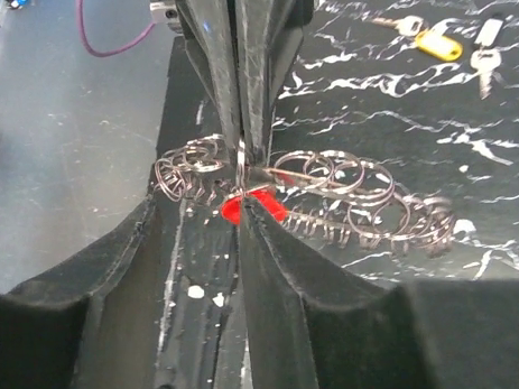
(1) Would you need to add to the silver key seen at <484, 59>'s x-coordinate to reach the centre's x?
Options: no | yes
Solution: no
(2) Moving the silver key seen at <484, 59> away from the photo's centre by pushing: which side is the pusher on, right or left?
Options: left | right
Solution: left
